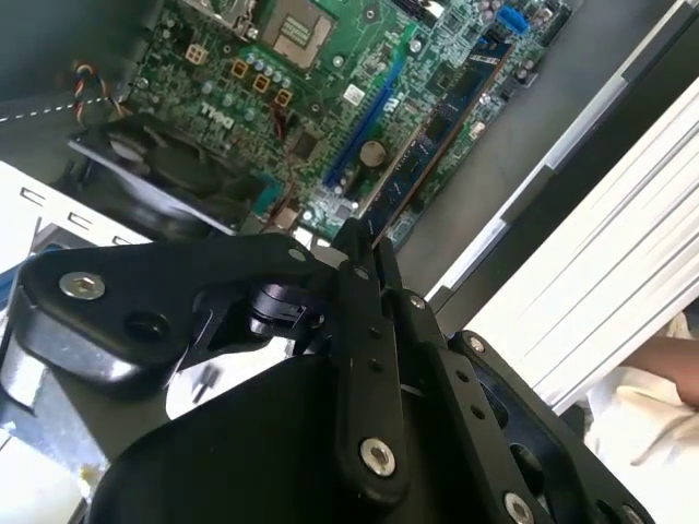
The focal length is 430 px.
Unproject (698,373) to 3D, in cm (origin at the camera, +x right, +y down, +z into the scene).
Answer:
(46.6, 15.0, 56.9)

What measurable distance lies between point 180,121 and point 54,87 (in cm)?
9.7

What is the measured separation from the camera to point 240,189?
0.896 feet

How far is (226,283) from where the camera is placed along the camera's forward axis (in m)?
0.09

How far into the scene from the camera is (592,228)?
1.287 feet

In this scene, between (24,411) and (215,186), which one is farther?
(215,186)

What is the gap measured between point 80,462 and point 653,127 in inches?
9.00

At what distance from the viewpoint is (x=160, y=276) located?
0.08m

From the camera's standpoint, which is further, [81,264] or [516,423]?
[516,423]

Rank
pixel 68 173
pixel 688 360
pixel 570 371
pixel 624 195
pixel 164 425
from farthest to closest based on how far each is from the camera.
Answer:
pixel 688 360
pixel 570 371
pixel 624 195
pixel 68 173
pixel 164 425

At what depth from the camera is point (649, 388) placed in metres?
0.56

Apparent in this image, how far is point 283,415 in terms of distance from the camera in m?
0.07

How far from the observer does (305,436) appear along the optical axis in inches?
2.80

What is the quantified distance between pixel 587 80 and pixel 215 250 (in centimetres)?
24.3

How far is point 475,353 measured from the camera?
0.11 meters

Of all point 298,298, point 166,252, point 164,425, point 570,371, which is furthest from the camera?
point 570,371

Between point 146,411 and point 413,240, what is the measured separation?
30.8 cm

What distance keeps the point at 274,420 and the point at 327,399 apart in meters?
0.01

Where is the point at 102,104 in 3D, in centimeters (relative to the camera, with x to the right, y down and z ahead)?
(-17.2, -10.9, 29.8)

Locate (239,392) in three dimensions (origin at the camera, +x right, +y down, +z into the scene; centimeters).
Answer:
(-1.9, 2.2, 7.4)

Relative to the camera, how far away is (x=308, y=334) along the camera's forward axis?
0.11m

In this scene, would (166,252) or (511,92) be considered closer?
(166,252)

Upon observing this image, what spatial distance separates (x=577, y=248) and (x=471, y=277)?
235mm
